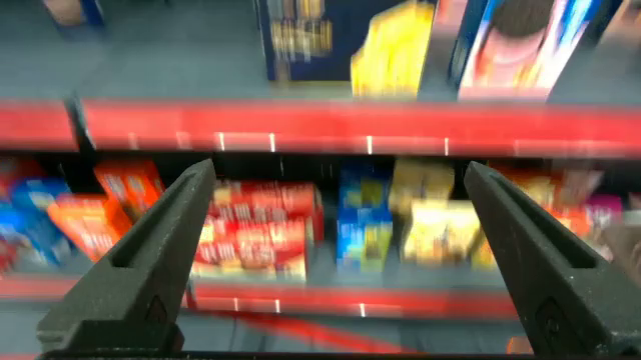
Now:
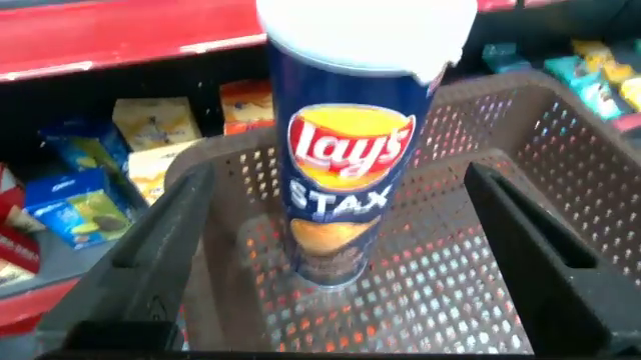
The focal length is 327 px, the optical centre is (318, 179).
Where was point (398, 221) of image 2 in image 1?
out of view
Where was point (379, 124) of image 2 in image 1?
out of view
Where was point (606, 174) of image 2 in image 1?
out of view
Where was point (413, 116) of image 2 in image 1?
out of view
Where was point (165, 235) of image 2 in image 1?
on the gripper
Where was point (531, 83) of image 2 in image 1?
out of view
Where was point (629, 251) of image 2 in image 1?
out of view
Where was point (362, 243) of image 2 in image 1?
out of view
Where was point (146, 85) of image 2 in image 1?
hidden
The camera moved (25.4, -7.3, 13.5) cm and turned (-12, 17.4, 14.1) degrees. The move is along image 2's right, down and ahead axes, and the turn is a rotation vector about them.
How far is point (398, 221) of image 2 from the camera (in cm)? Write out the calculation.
Same point in image 1: out of view, so can't triangulate
Estimated depth ≈ 30.4 cm
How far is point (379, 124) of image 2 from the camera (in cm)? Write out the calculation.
Same point in image 1: out of view, so can't triangulate
Estimated depth ≈ 11.3 cm
